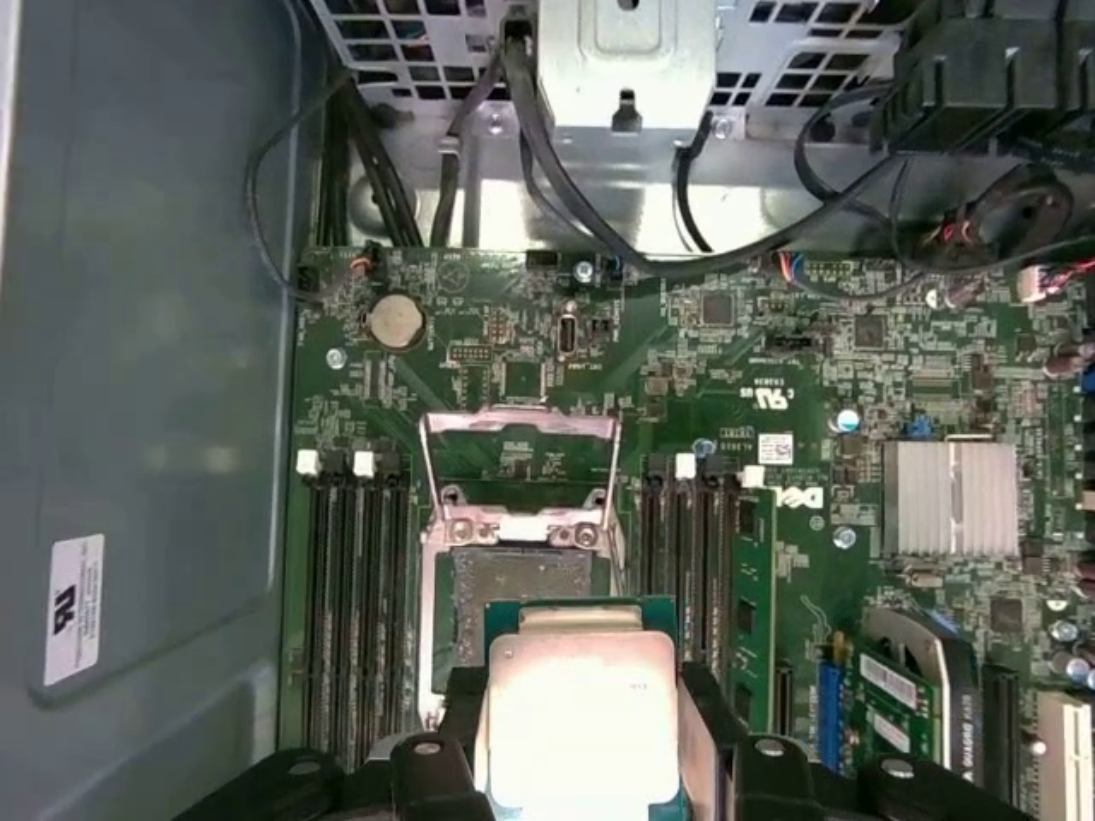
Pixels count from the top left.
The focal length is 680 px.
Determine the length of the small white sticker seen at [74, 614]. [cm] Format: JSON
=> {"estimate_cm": 2.9}
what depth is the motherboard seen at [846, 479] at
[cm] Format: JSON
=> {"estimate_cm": 25.6}
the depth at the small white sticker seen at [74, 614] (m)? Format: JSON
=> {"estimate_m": 0.147}
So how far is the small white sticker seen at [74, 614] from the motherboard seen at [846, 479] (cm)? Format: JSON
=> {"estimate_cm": 24.3}
